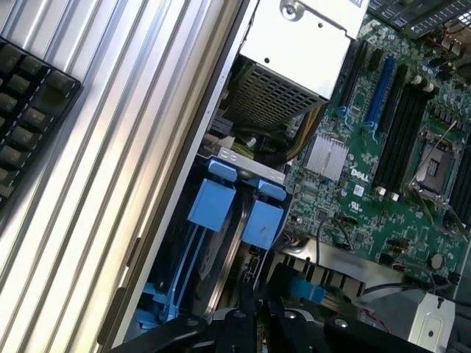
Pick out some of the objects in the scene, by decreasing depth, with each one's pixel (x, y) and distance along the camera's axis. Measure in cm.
1. green motherboard: [403, 227], 36.5 cm
2. silver heatsink: [327, 158], 32.4 cm
3. black plastic grid tray: [36, 96], 25.4 cm
4. hard drive: [212, 273], 18.5 cm

